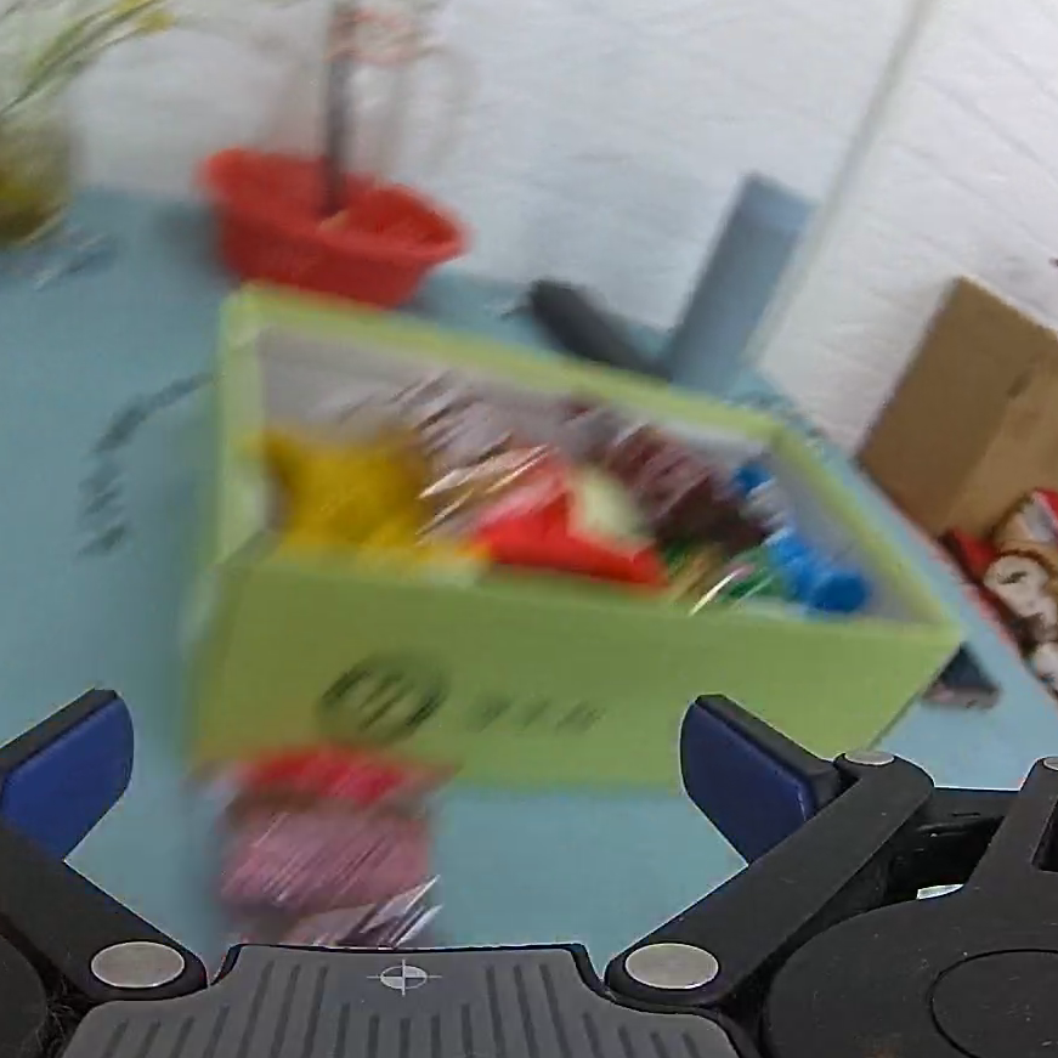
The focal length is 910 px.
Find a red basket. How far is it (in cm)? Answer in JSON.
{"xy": [372, 252], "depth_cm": 53.7}
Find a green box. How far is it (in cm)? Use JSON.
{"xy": [541, 679], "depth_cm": 26.4}
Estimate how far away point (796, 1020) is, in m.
0.05
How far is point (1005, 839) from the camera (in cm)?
6.9
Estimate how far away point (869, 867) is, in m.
0.07
